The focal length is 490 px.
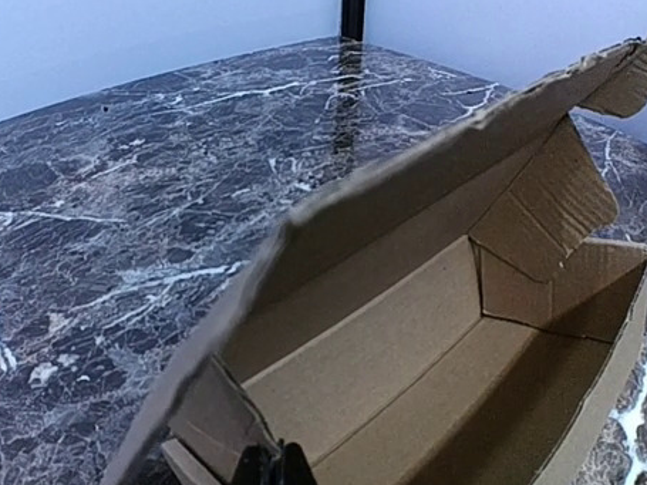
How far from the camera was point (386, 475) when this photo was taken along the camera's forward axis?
173mm

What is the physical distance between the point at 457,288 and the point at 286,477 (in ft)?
0.540

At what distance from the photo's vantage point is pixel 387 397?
200mm

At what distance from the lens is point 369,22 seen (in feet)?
2.649

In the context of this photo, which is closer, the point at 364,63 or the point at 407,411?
the point at 407,411

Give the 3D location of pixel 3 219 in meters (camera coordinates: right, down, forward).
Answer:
(-0.231, -0.013, 0.301)

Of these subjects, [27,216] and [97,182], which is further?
[97,182]

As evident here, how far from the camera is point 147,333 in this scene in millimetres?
235

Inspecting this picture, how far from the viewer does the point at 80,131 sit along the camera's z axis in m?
0.422

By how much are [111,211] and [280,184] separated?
126 millimetres

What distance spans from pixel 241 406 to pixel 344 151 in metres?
0.339

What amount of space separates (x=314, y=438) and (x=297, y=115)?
354mm

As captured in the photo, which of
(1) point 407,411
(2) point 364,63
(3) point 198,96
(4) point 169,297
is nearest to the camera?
(1) point 407,411

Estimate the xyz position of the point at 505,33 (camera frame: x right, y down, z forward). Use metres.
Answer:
(0.275, -0.298, 0.640)

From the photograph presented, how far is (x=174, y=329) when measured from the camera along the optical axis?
240 mm

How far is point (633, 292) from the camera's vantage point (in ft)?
0.631

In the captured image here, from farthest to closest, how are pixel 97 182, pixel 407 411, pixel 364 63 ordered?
1. pixel 364 63
2. pixel 97 182
3. pixel 407 411

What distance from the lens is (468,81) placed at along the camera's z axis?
1.967ft

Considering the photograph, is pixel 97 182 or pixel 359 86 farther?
pixel 359 86

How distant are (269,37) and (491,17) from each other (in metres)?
0.342

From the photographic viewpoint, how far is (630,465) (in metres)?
0.183

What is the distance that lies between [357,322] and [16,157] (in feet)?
1.185

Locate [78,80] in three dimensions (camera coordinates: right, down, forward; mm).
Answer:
(-294, -195, 515)
